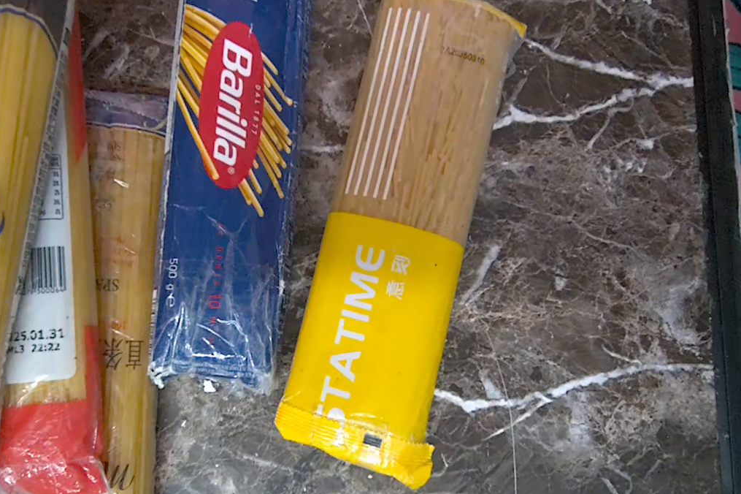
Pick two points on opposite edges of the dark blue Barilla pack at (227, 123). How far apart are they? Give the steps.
True span ≈ 6.8 cm
Opposite edges: (171, 118), (300, 131)
Apparent span = √((300 − 171)² + (131 − 118)²) = 130 px
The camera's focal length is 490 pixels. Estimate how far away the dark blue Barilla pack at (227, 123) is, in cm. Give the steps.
Depth = focal length × true span ÷ apparent span = 490 × 6.8 ÷ 130 = 25.6 cm
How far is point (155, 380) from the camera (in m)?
0.25
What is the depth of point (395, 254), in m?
0.27
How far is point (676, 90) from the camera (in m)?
0.32
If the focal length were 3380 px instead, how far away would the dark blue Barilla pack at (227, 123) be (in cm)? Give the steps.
Depth = focal length × true span ÷ apparent span = 3380 × 6.8 ÷ 130 = 176.8 cm
